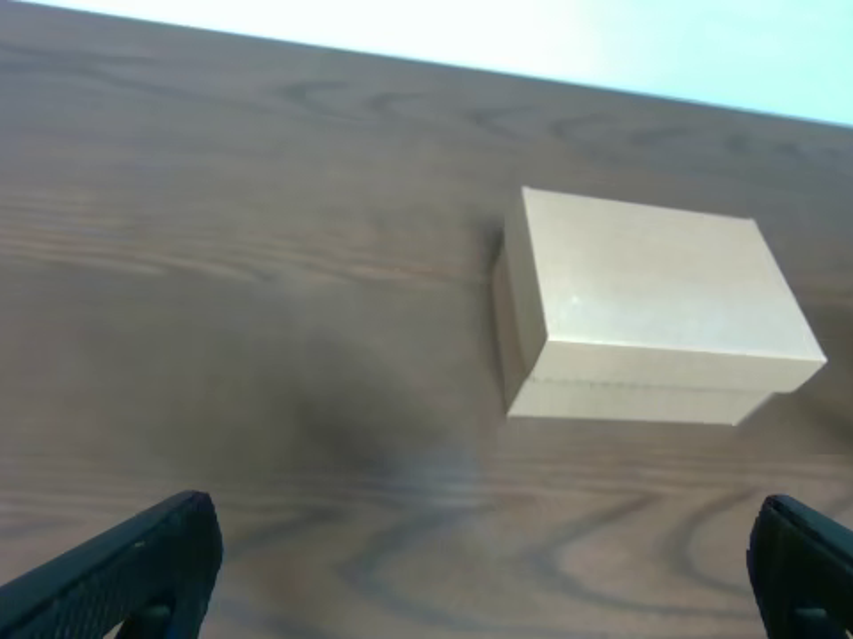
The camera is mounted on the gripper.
Prompt: Does the box at <651, 327> appear on the right-hand side relative to the gripper?
Response: Yes.

